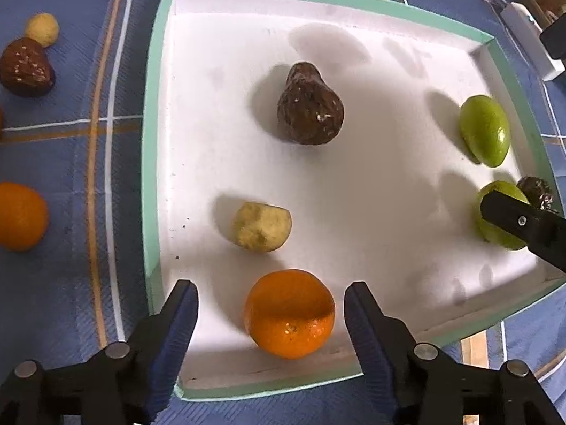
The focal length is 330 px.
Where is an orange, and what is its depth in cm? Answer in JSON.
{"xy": [287, 308], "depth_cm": 12.5}
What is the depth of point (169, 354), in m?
0.082
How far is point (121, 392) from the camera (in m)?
0.061
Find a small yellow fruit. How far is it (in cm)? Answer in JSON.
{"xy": [44, 29], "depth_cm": 15.6}
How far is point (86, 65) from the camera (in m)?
0.170
